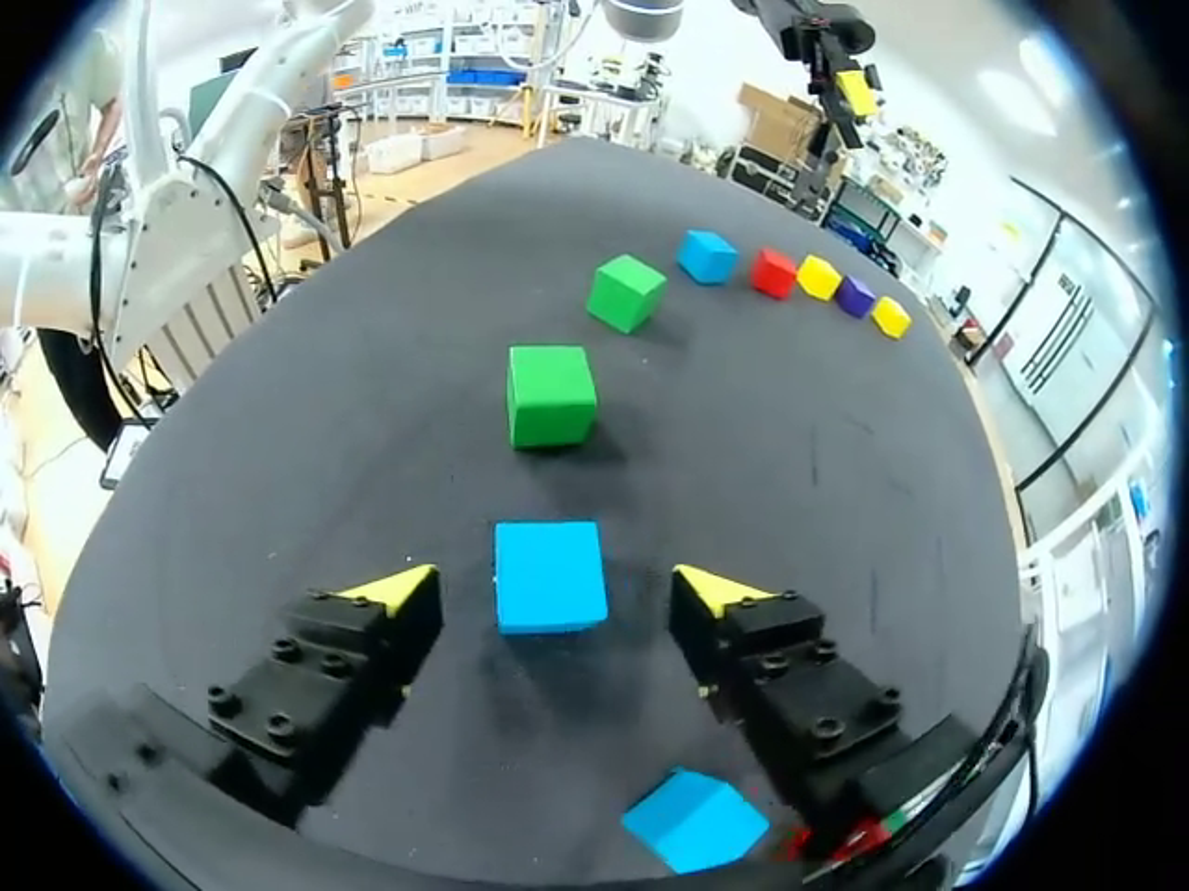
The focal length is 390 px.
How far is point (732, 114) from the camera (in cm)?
262.4
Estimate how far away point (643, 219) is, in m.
0.323
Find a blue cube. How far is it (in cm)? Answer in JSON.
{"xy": [548, 574], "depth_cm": 10.5}
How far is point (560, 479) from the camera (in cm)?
15.5
